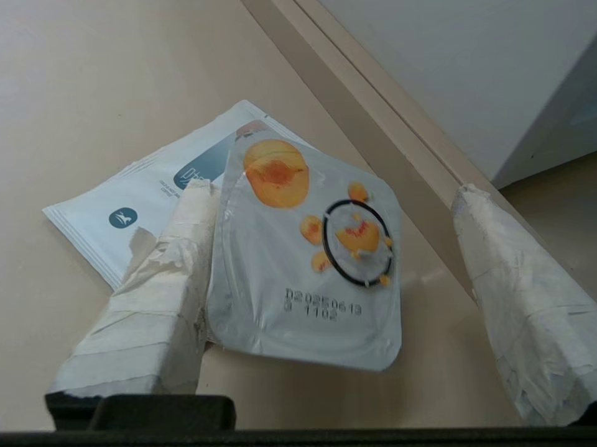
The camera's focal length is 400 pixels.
> Depth estimate for point (116, 129), please. Measure in metres. Return JSON.
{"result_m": 0.233}
> Straight-line distance, point (37, 319) to point (439, 402)? Measure in metres. Return JSON.
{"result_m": 0.165}
> Please give distance of point (116, 129) from point (466, 118). Measure in metres. Return JSON.
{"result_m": 0.189}
> Compared with point (408, 364), is point (466, 118) farther from the camera? Return JSON.
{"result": true}
> am i right that point (70, 274) is further from camera than point (10, 27)
Return JSON.
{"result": false}
> Find the depth of point (37, 319). Measure in metres. Return JSON.
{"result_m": 0.164}
> Is point (439, 402) out past 0.12 meters from the camera? Return JSON.
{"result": true}
> How much is the distance from point (10, 27) to point (408, 364)? Measure in metres. Return JSON.
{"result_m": 0.336}
